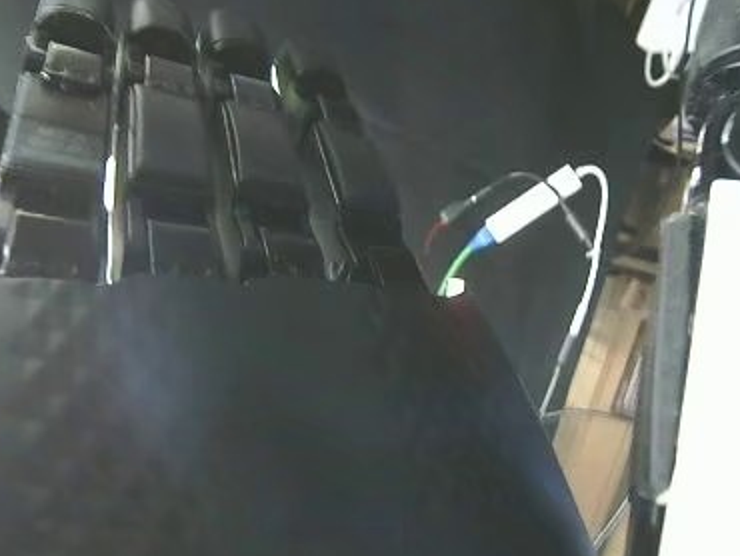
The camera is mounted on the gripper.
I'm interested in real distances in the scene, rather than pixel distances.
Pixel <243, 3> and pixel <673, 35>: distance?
19.6 in.

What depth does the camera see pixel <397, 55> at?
32.4 in.

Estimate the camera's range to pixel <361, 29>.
31.4 in.

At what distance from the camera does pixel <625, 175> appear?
38.5 in.

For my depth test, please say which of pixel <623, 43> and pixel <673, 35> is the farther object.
Pixel <623, 43>.

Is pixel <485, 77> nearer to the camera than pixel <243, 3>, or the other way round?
Pixel <243, 3>.

